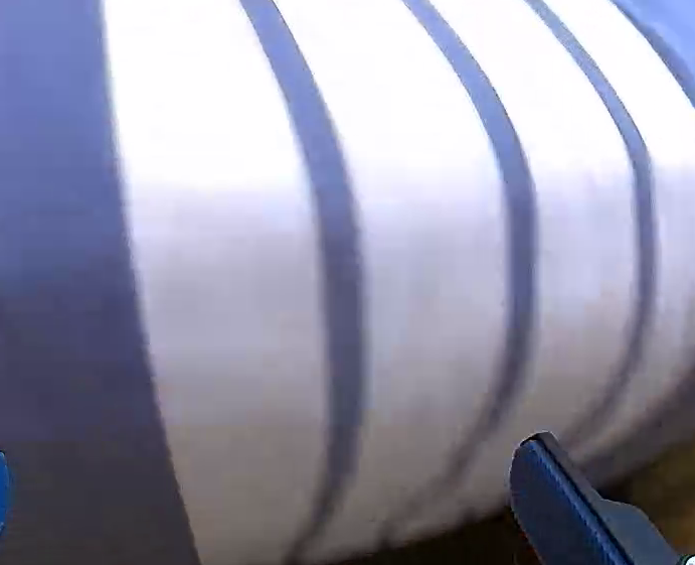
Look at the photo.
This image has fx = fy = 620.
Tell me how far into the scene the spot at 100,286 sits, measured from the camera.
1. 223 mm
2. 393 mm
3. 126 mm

3

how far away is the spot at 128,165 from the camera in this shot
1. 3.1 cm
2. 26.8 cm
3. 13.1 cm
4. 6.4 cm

3

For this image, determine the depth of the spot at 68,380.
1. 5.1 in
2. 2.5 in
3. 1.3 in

1

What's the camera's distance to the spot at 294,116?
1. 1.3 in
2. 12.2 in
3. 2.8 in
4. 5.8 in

4

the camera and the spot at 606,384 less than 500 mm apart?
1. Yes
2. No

1

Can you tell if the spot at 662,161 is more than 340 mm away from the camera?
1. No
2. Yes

1

